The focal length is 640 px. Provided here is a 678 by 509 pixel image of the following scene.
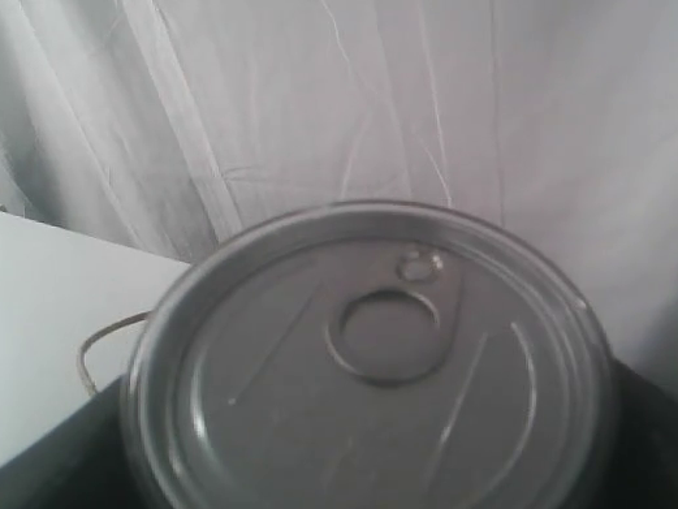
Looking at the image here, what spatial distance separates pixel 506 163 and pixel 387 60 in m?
0.14

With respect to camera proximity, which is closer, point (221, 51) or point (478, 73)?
point (478, 73)

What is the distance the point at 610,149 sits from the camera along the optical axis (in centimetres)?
49.7

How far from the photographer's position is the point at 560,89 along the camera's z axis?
0.49 metres

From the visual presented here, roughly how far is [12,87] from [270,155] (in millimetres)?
491

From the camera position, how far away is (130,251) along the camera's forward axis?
2.647ft

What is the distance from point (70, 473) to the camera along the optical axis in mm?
95

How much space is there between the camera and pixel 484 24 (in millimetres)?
495

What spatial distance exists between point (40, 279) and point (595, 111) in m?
0.65

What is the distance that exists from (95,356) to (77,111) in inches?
16.04

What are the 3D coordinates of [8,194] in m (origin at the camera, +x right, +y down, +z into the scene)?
(-0.607, -0.111, 1.202)

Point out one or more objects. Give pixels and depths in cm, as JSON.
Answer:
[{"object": "white curtain", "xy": [461, 106], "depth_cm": 55.2}]

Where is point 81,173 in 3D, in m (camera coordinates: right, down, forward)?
(-0.399, -0.126, 1.008)

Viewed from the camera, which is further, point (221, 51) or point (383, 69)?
point (221, 51)

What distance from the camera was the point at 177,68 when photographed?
2.404 ft

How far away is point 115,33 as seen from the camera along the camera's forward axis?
75.9 cm

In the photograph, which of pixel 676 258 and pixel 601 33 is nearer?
pixel 601 33

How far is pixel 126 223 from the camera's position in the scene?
3.343 feet
